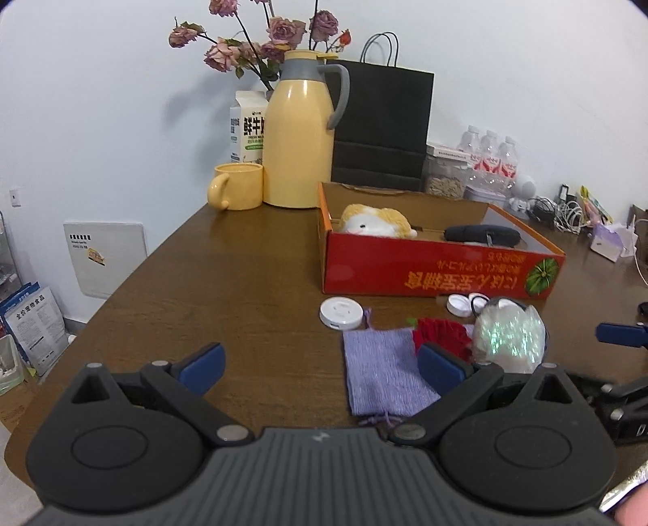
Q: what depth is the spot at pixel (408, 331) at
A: 26.3 cm
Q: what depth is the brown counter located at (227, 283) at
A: 32.8 cm
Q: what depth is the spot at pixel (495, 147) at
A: 71.4 cm
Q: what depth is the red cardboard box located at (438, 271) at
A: 31.0 cm
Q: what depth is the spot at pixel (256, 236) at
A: 45.0 cm
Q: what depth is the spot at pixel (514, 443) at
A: 4.8 cm
